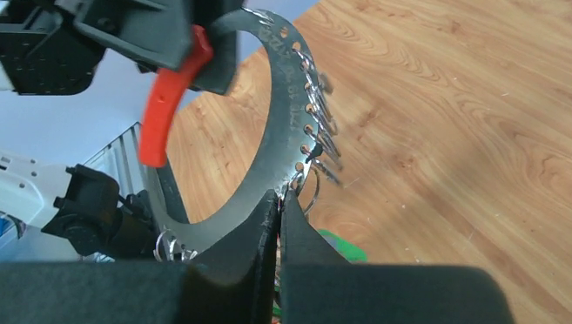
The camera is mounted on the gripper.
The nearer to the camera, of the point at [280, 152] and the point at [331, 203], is the point at [280, 152].
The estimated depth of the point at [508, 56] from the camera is 17.4 inches.
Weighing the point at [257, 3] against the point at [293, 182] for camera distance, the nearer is the point at [293, 182].
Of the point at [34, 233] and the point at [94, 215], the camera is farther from the point at [34, 233].
